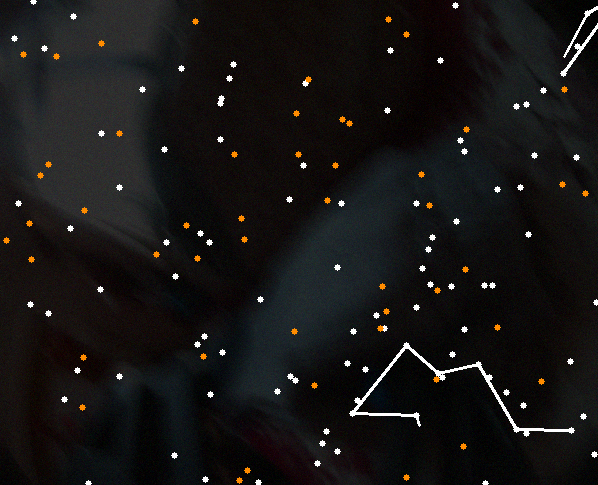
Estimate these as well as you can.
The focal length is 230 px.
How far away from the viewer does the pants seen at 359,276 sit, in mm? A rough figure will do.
88 mm.
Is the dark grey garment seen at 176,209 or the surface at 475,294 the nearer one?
The surface at 475,294.
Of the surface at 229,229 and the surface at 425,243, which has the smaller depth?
The surface at 425,243.
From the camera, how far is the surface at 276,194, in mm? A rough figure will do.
490 mm.
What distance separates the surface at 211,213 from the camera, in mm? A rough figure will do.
655 mm.
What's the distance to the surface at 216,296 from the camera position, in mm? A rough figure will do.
1035 mm.
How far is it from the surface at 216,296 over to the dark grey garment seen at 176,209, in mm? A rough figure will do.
495 mm.
